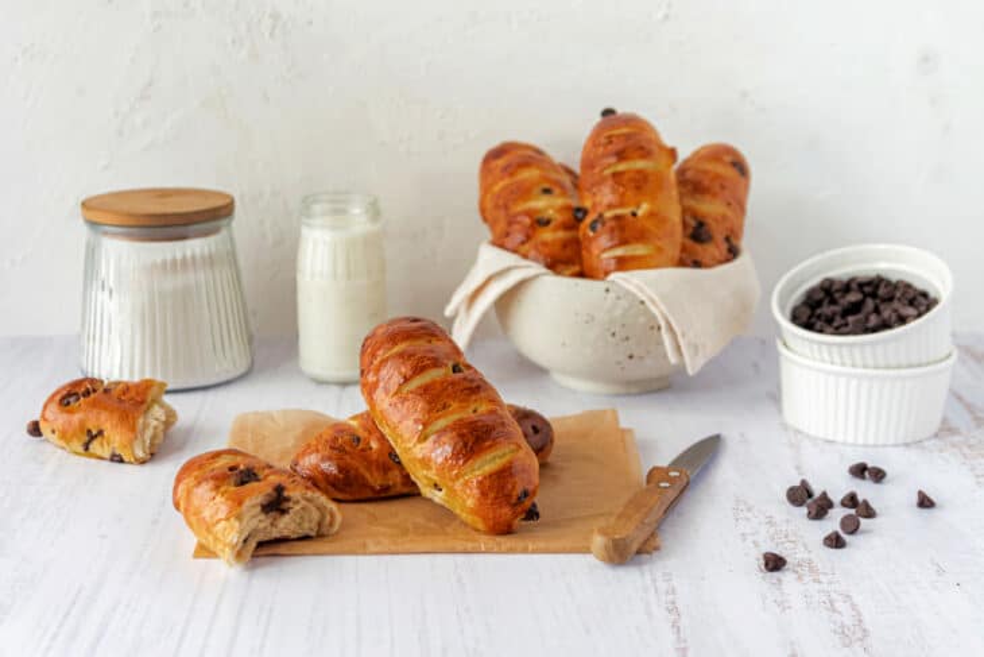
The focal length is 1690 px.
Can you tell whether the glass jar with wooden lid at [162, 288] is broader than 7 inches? nope
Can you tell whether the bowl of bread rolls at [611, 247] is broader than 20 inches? nope
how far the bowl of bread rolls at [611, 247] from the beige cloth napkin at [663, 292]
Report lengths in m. Around 0.047 meters.
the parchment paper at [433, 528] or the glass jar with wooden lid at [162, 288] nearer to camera It's the parchment paper.
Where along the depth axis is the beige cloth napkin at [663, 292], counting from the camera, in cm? Roughly 109.3 centimeters from the viewpoint.
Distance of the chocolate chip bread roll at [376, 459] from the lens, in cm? The camera is 98.7 centimeters from the chocolate chip bread roll at [376, 459].
